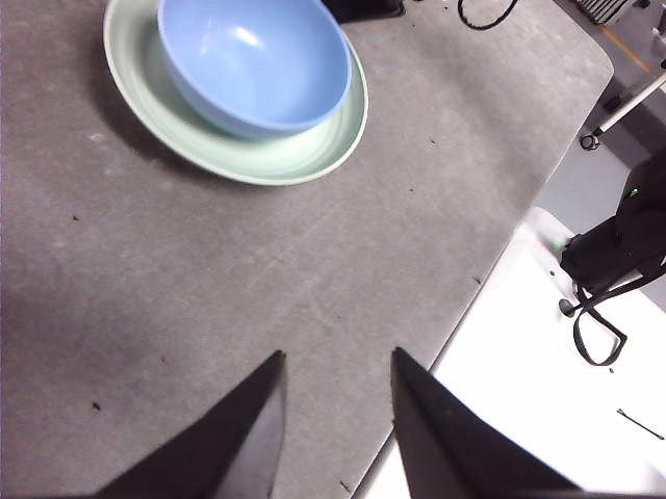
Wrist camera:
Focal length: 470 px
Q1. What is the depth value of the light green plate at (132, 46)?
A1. That's 14.5 inches.

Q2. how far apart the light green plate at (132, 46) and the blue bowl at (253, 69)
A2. I'd say 3.8 inches.

